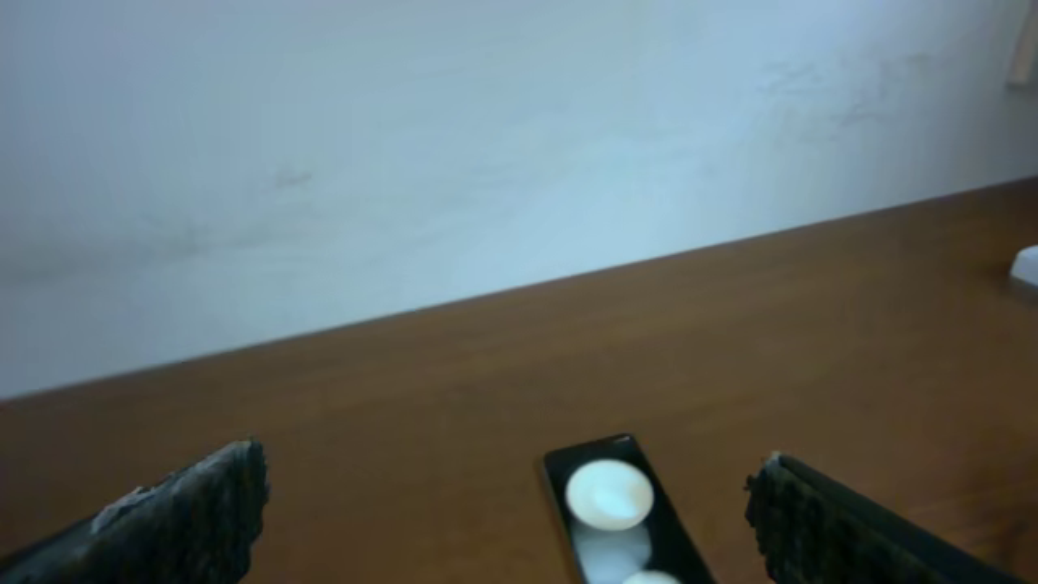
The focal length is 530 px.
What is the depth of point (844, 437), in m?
0.376
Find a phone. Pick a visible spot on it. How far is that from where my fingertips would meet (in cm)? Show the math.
Where the fingertips would meet: pixel (514, 479), depth ≈ 9.5 cm
Phone: pixel (639, 553), depth ≈ 31.2 cm
Forward = object depth − fingertip depth = 31.2 − 9.5 = 21.7 cm
Right of the fingertips ≈ 7.2 cm
Down from the fingertips ≈ 12.2 cm
Distance = √(forward² + right² + down²) = √(21.7² + 7.2² + 12.2²) = 25.9 cm
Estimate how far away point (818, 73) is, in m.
0.590
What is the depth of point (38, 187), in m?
0.462
